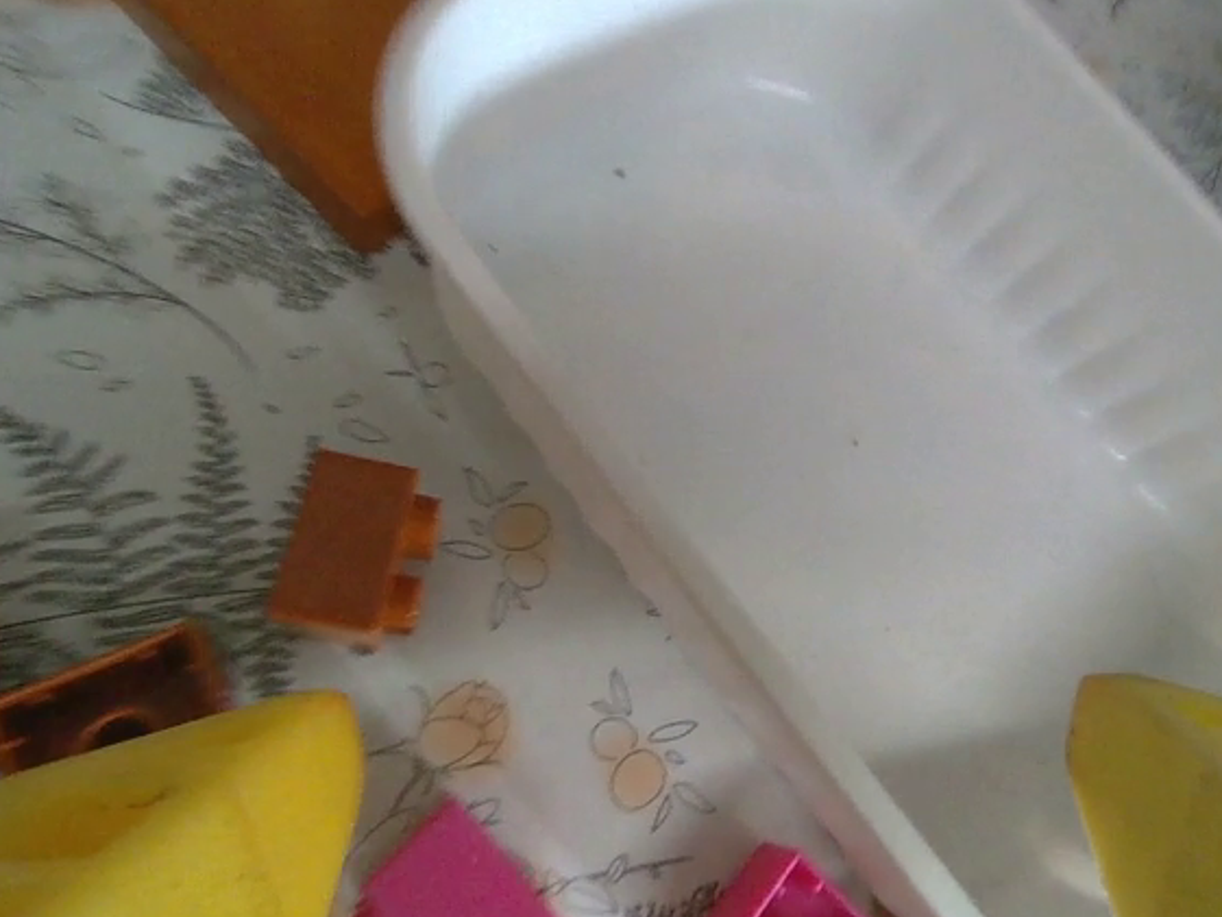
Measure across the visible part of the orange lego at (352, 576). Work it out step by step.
Real size: about 3.3 cm
Edges: (335, 639), (385, 463)
Size in pixels = sqrt((385 - 335)^2 + (639 - 463)^2) = 183 px
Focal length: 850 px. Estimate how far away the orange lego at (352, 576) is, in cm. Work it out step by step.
Depth = focal length * real size / size in pixels = 850 * 3.3 / 183 = 15.3 cm
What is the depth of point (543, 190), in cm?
22.8
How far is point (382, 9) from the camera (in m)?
0.213
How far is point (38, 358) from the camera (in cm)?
17.8
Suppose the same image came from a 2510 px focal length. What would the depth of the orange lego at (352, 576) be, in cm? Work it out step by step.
Depth = focal length * real size / size in pixels = 2510 * 3.3 / 183 = 45.3 cm
